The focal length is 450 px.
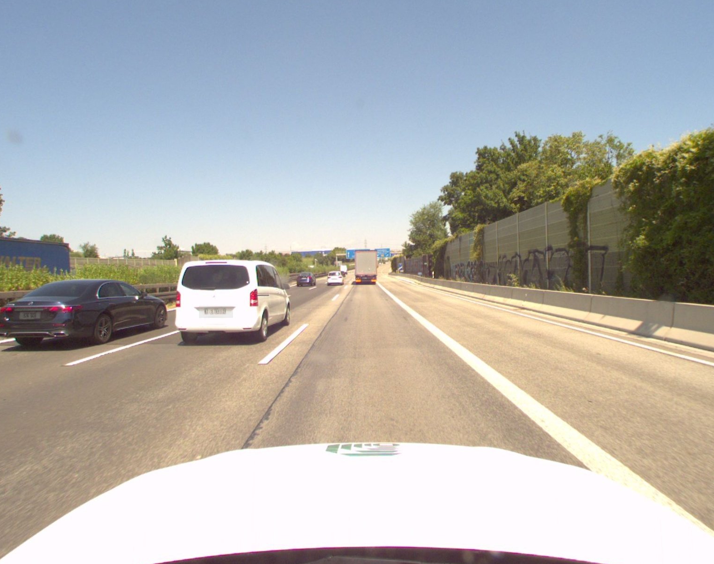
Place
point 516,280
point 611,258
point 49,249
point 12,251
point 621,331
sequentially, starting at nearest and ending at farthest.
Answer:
point 621,331, point 611,258, point 516,280, point 12,251, point 49,249

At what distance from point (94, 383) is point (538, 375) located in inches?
251

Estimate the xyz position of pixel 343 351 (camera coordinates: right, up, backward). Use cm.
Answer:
(-27, -135, -891)

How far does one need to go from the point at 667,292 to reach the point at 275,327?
421 inches

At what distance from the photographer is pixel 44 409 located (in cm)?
525

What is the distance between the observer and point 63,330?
894 cm

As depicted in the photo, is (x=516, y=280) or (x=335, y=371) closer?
(x=335, y=371)

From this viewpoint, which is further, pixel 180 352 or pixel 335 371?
pixel 180 352

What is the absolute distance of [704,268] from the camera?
1087 centimetres

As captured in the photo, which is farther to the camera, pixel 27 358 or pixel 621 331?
pixel 621 331

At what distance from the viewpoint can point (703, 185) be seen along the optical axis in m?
10.6

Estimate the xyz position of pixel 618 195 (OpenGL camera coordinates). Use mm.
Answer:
(8179, 2677, -14139)

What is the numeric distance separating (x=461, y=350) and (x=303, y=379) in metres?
3.45

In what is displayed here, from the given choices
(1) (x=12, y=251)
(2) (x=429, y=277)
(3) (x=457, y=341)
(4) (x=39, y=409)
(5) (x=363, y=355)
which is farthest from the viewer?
(2) (x=429, y=277)

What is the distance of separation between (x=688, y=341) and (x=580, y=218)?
941cm

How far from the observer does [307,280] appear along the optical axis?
4938cm

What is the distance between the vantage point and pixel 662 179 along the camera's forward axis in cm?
1270

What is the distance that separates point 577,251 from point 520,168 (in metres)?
17.2

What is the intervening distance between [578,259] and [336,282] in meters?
34.3

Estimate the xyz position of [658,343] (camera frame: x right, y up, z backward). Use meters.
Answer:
(6.03, -1.22, -9.10)

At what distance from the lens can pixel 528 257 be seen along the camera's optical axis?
23.8 metres

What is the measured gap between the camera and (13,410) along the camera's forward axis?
5.19 meters

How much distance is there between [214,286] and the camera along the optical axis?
8215 mm
